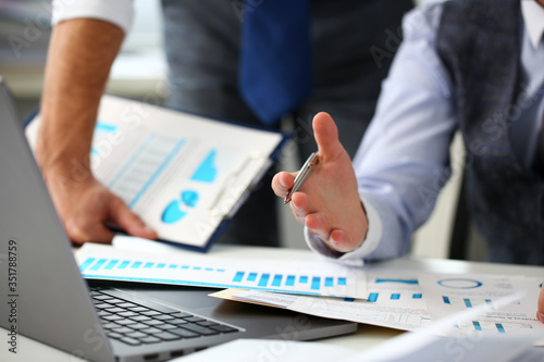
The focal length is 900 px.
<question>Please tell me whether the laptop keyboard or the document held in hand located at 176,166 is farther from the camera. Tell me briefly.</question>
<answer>The document held in hand is deeper.</answer>
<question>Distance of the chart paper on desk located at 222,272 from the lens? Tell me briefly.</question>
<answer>Roughly 0.872 m.</answer>
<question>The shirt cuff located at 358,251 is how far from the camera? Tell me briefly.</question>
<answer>About 0.917 m.</answer>
